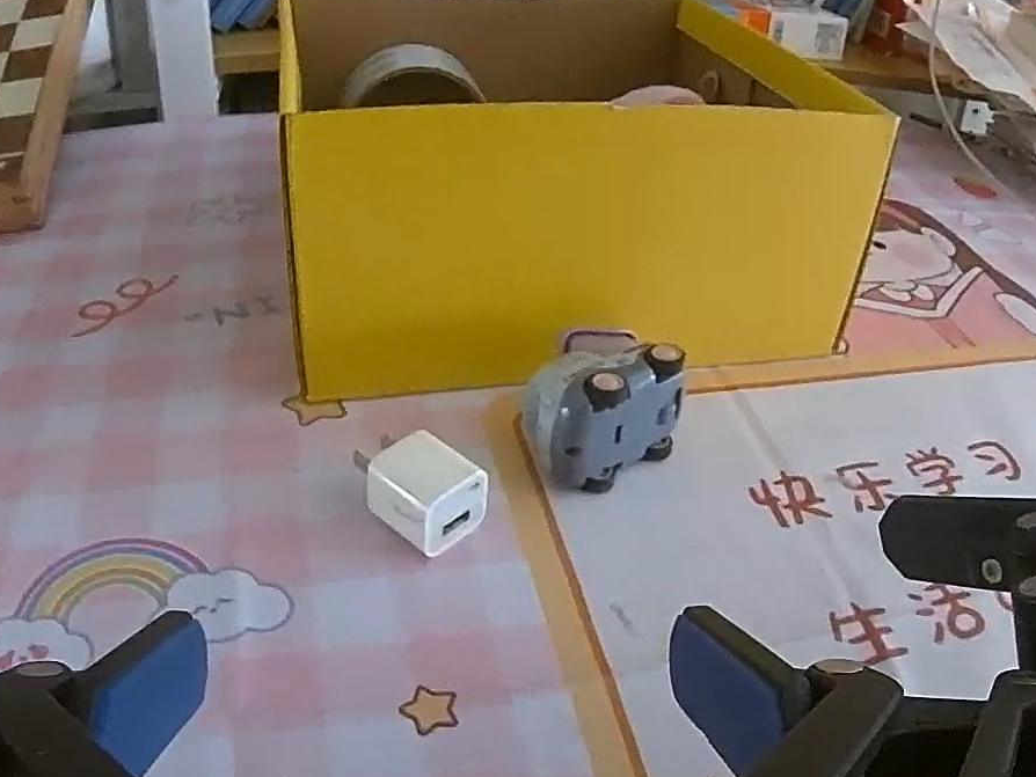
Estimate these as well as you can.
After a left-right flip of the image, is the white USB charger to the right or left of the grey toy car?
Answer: right
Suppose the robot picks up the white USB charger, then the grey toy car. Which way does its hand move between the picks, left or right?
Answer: right
